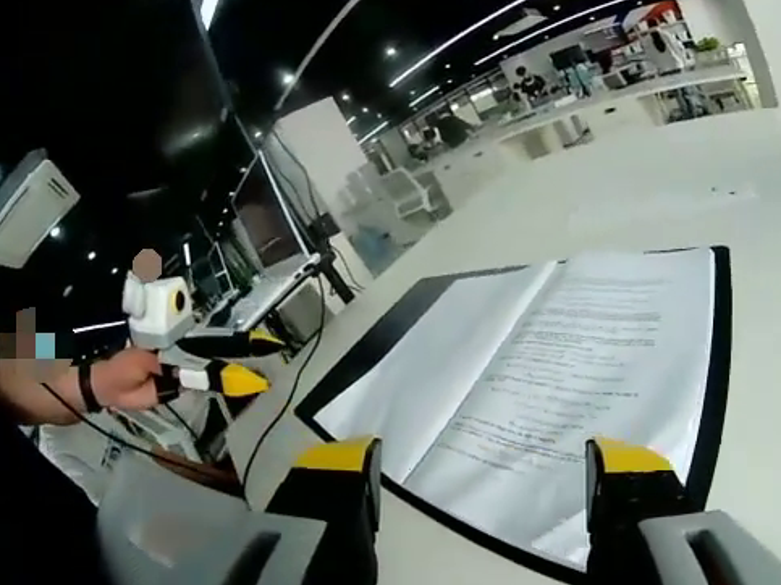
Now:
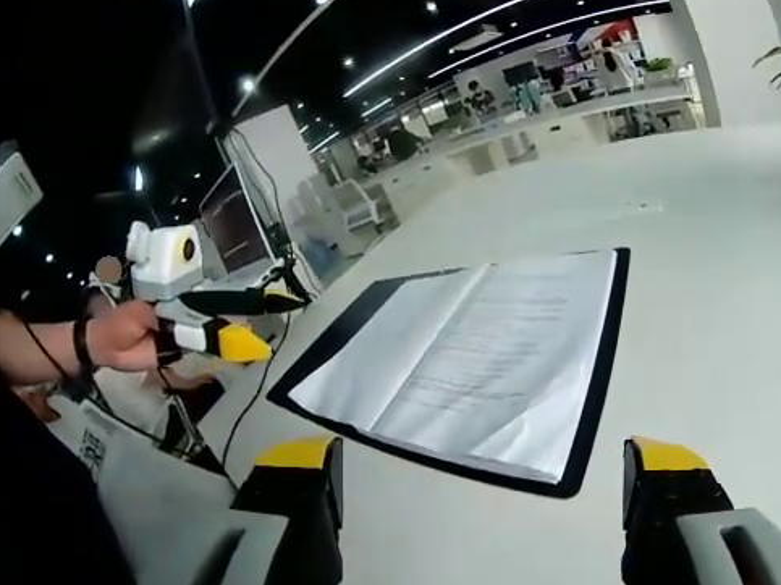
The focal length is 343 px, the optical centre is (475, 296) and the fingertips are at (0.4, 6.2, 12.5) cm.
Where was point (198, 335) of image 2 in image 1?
[200, 377]
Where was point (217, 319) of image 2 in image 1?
[216, 361]
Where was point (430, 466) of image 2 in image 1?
[480, 542]
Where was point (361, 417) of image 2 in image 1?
[395, 459]
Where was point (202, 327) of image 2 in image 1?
[205, 369]
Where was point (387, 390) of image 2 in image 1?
[430, 426]
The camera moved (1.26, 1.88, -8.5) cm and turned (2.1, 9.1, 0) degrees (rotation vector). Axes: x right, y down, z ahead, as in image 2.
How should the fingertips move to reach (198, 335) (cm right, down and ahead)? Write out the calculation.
In image 1: (200, 377)
Lens distortion: too large to triangulate
Depth by eye ≈ 21.5 cm
Right of the camera ≈ -23.1 cm
Down from the camera ≈ 3.2 cm
From the fingertips = (right, down, depth) - fingertips = (-23.1, 3.2, 21.5) - (0.4, 6.2, 12.5) = (-23.5, -3.0, 9.0) cm
Is that point where the fingertips would close? no
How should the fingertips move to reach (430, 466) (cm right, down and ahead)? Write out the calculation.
In image 1: (480, 542)
Lens distortion: too large to triangulate
Depth by eye ≈ 25.0 cm
Right of the camera ≈ -3.6 cm
Down from the camera ≈ 13.7 cm
From the fingertips = (right, down, depth) - fingertips = (-3.6, 13.7, 25.0) - (0.4, 6.2, 12.5) = (-4.0, 7.5, 12.5) cm
Is that point where the fingertips would close? no
